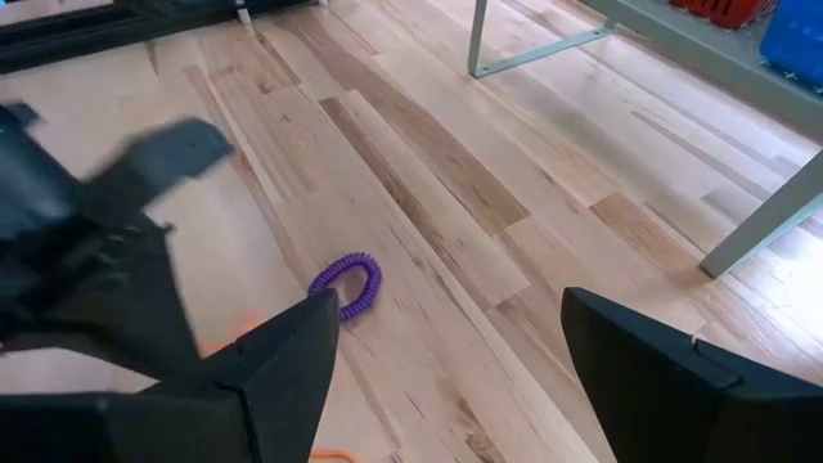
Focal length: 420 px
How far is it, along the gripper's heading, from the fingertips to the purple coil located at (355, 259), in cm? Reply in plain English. In the pointing direction, the distance still to close between the jaws and the purple coil located at (355, 259) is 17.5 cm.
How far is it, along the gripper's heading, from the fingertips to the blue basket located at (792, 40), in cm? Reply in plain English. In the pointing direction, the distance still to close between the jaws and the blue basket located at (792, 40) is 13.3 cm.
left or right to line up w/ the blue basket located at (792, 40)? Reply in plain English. The side of the gripper that the blue basket located at (792, 40) is on is the right.
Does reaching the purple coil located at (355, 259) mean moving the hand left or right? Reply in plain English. To reach the purple coil located at (355, 259), the hand has to go left.
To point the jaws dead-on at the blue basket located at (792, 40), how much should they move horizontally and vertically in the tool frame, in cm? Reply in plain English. To center the blue basket located at (792, 40) on the tool axis, the gripper moves 17.8 cm to the right and 7.3 cm up.
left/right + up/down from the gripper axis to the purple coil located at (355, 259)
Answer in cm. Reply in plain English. To center the purple coil located at (355, 259) on the tool axis, the gripper moves 5.8 cm to the left and 6.8 cm down.
